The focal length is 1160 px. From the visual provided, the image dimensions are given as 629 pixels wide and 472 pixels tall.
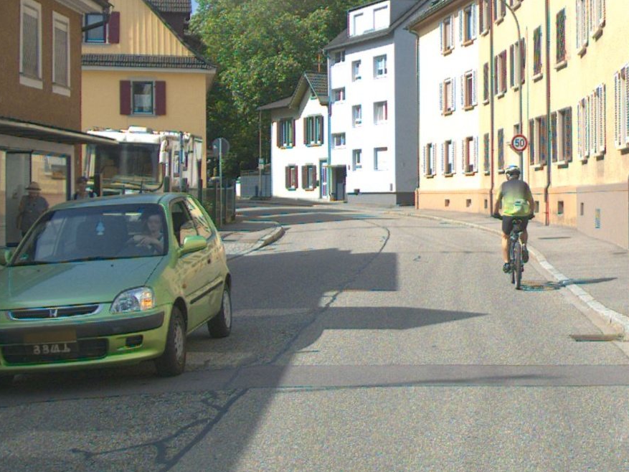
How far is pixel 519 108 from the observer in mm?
41718

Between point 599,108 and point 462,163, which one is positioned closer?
point 599,108

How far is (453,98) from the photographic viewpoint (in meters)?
54.4

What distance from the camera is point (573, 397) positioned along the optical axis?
834cm

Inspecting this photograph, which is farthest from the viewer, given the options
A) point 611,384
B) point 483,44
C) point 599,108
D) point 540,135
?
point 483,44

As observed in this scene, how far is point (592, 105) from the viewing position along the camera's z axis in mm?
28434

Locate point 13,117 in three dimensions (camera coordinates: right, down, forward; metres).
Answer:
(-5.28, -2.03, 21.34)

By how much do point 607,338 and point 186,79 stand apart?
3805 centimetres

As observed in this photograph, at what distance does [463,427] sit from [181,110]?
41445 millimetres

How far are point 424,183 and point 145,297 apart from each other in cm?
5154

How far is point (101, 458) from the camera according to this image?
6866 millimetres

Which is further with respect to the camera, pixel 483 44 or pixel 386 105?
pixel 386 105

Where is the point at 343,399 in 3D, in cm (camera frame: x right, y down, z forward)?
(21, 112, 843)

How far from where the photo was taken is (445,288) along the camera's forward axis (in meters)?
17.0

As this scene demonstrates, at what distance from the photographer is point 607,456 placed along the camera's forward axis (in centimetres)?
646

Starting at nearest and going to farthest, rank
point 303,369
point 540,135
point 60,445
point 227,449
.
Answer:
point 227,449, point 60,445, point 303,369, point 540,135

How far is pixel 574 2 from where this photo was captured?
1294 inches

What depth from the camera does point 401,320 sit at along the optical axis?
42.9ft

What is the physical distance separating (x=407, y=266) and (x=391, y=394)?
12915 mm

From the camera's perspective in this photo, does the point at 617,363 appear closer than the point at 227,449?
No

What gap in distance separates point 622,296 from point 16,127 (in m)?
9.68

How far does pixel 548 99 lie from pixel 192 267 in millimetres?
27403

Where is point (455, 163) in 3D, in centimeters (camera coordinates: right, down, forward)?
(665, -323, 5448)
